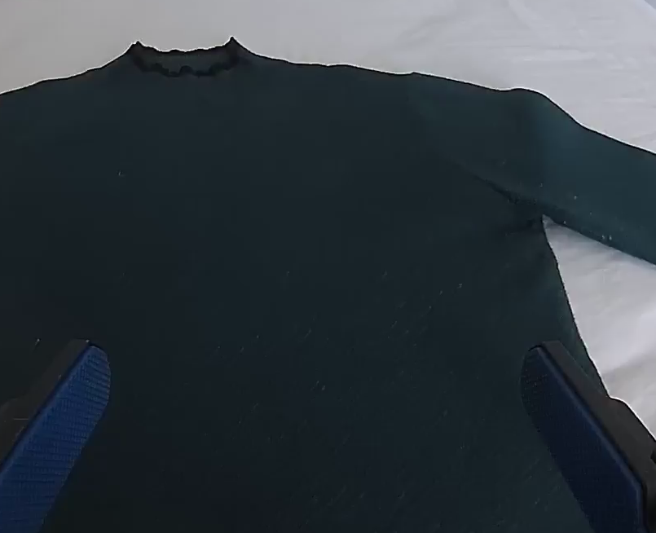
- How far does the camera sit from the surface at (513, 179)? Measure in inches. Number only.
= 14.2
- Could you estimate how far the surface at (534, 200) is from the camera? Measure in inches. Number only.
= 13.7
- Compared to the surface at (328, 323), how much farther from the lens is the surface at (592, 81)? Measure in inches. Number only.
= 7.4
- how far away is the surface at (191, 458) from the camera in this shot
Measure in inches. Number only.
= 9.2
